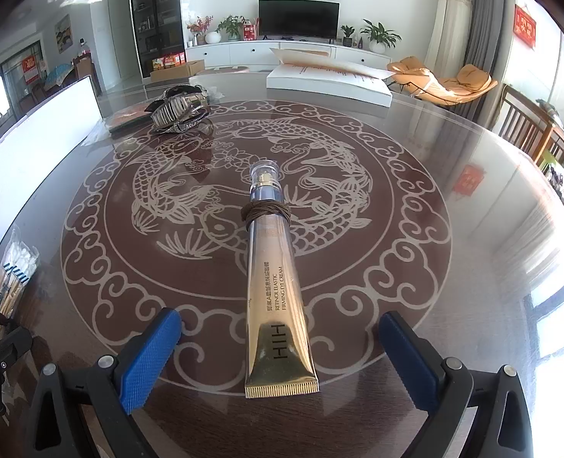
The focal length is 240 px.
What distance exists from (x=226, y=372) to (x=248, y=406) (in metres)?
0.020

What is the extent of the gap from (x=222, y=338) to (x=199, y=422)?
1.80 inches

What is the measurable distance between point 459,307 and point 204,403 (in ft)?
0.515

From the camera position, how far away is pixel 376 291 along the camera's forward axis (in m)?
0.122

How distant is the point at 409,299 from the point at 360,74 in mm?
427

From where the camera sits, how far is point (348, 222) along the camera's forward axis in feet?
0.507

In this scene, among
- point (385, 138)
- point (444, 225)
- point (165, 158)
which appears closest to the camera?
point (444, 225)

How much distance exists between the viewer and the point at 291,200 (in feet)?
0.546

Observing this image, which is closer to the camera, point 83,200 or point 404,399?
point 404,399

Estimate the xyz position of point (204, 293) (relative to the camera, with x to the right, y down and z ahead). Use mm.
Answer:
(-42, 35, 120)

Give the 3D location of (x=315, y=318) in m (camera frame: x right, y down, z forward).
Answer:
(0.017, 0.045, 0.113)

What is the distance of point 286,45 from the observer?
2058mm

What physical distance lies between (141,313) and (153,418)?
0.059m

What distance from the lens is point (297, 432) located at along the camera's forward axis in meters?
0.076

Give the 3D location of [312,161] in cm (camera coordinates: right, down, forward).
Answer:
(2.7, -5.9, 19.9)

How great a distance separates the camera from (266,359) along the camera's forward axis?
0.075 metres

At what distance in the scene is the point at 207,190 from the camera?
172 millimetres

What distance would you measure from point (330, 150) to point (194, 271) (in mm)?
163

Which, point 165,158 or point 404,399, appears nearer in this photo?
point 404,399

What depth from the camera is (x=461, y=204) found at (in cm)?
17.6

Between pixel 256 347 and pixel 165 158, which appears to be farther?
pixel 165 158

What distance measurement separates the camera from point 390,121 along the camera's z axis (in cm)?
27.7

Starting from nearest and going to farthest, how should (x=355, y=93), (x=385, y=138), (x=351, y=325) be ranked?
1. (x=351, y=325)
2. (x=385, y=138)
3. (x=355, y=93)
